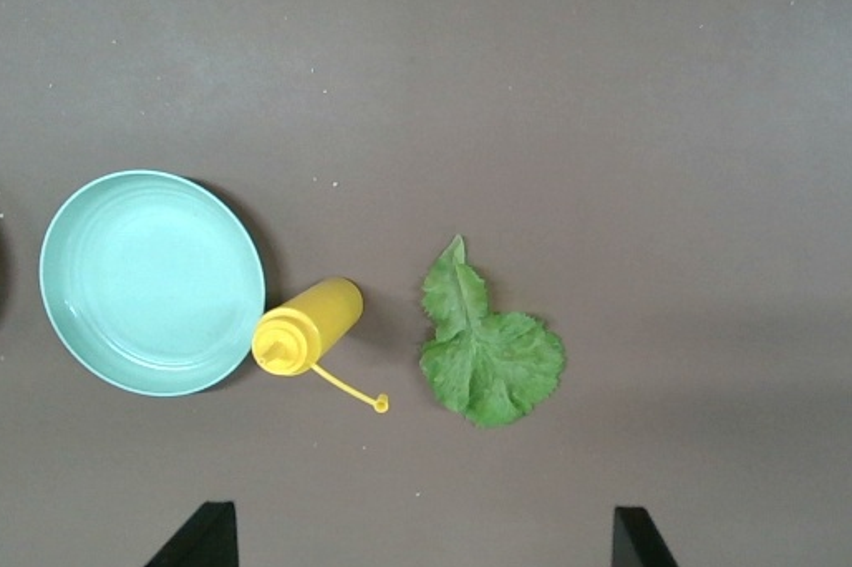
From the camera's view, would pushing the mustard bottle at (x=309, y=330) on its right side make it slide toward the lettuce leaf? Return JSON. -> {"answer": "no"}
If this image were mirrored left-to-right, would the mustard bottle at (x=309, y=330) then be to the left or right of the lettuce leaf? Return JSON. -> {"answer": "right"}
